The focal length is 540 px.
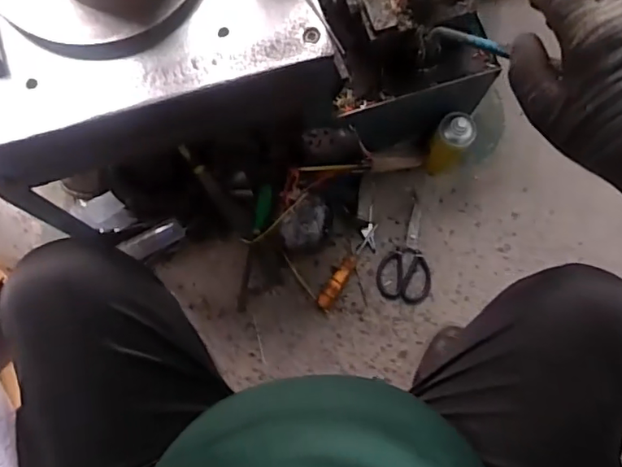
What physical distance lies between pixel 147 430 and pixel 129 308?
0.122 metres

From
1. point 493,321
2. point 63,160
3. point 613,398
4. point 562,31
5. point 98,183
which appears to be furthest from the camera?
point 98,183

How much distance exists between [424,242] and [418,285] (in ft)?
0.283

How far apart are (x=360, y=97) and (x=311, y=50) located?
0.207 m

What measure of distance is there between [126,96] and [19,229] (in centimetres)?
53.7

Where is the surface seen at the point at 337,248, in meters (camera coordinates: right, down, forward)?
(0.049, 0.028, 1.005)

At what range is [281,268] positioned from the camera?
3.324 feet

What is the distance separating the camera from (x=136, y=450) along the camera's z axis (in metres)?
0.530

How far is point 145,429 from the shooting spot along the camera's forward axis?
53.5cm

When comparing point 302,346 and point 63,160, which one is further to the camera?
point 302,346

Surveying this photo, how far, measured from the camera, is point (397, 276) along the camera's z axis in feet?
3.322

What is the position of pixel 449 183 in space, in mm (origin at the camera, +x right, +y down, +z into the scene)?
(267, -96, 1040)

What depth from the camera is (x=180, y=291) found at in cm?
100.0

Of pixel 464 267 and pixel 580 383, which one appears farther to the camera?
pixel 464 267

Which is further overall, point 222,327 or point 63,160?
point 222,327

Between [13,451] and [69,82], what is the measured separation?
49.9cm

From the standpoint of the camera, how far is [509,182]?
102.6cm

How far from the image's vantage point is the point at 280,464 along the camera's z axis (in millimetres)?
402

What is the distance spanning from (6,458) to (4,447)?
0.047 ft

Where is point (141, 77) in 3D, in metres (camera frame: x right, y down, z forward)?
(-0.193, -0.178, 0.619)

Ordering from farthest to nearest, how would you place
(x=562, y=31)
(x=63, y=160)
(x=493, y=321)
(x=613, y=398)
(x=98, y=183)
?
(x=98, y=183), (x=63, y=160), (x=493, y=321), (x=613, y=398), (x=562, y=31)

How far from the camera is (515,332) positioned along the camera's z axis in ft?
1.944

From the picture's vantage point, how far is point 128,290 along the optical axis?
0.557 metres
